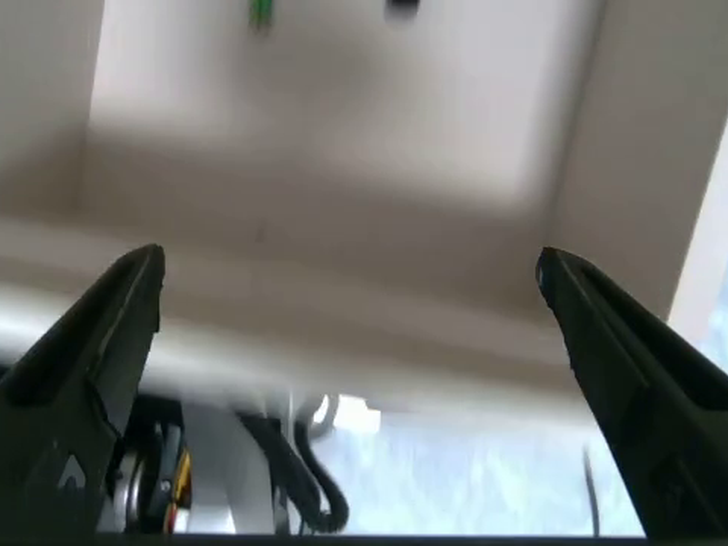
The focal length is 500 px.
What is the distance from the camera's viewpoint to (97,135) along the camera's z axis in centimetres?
33.8

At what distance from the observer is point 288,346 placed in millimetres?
203

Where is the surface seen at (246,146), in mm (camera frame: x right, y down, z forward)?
(-86, -92, 354)

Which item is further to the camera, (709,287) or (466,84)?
(466,84)

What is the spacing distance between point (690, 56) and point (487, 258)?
0.553 ft

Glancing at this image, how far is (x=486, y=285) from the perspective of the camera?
0.382 meters

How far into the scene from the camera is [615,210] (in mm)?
302

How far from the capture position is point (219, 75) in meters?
0.347

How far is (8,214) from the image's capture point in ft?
0.846

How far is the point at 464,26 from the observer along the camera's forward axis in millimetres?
364

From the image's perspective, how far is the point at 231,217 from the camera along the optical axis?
35.7 cm

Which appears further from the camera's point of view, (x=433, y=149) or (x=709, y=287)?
(x=433, y=149)

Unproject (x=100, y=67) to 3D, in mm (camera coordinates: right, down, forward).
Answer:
(-185, -145, 331)

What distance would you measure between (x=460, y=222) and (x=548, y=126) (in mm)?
92

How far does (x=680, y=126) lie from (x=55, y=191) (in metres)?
0.364

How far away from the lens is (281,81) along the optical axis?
1.161ft

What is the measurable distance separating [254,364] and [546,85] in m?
0.300

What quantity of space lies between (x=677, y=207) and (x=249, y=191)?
25.8 centimetres

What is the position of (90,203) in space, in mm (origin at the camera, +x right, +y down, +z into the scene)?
(-201, -51, 344)

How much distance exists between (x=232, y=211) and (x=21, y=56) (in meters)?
0.157
